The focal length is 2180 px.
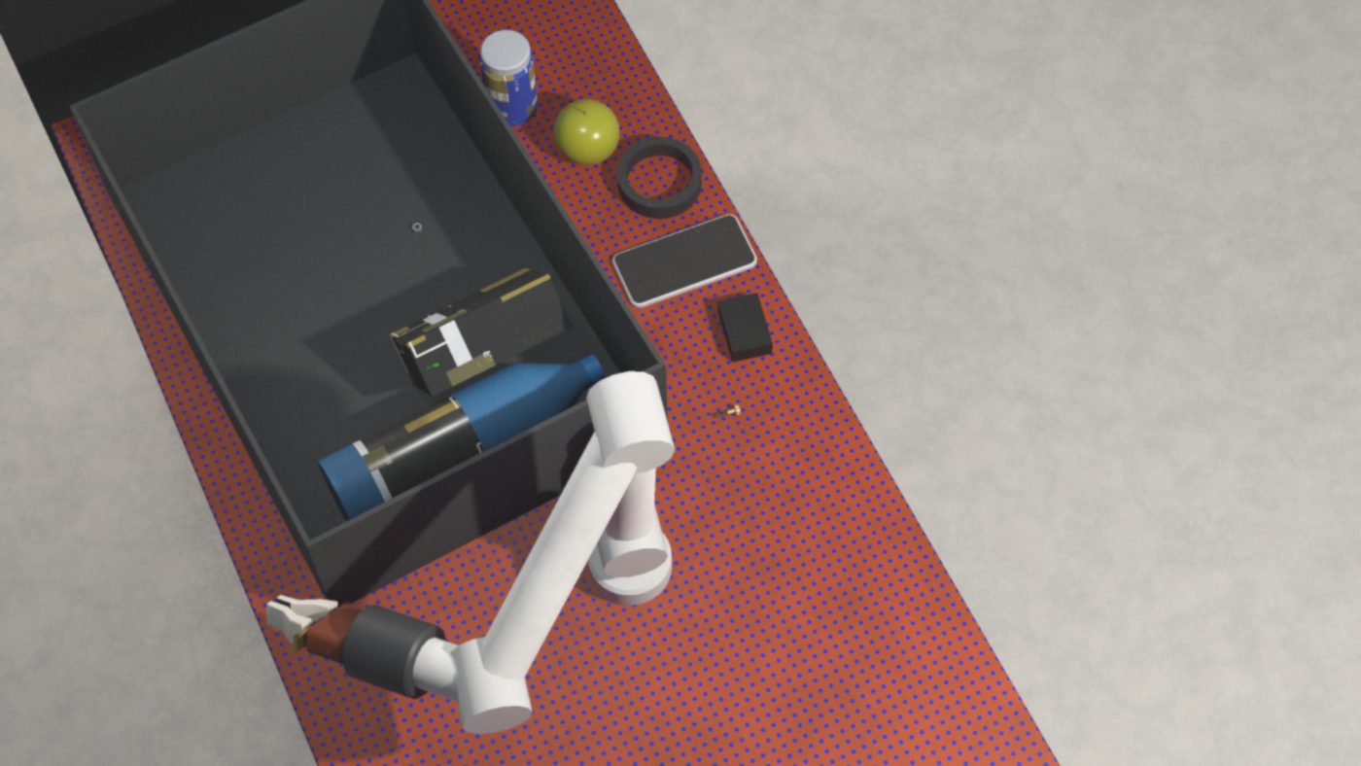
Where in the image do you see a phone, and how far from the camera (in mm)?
(683, 261), 2449 mm

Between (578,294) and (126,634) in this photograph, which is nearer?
(578,294)

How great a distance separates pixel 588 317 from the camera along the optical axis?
2.404 metres

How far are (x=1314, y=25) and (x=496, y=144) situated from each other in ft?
5.180

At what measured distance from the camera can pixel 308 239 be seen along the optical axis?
2472 mm

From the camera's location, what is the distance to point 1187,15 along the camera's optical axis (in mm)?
3421

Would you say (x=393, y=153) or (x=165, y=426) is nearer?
(x=393, y=153)

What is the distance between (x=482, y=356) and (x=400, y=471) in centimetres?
15.4

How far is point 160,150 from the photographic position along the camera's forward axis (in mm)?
2490

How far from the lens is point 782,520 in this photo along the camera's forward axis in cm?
230.8

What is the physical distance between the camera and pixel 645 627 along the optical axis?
88.68 inches

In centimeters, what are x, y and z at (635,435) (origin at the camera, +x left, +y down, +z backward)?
(4.0, 4.7, -195.1)

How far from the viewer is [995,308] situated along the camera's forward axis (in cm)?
317.6

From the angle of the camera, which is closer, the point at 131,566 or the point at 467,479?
the point at 467,479

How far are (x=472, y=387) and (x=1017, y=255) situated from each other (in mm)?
1184

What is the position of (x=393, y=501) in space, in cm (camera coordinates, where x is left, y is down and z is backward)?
(28.1, 11.6, -213.5)

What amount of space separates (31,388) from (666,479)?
3.988 ft

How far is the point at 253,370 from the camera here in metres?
2.393
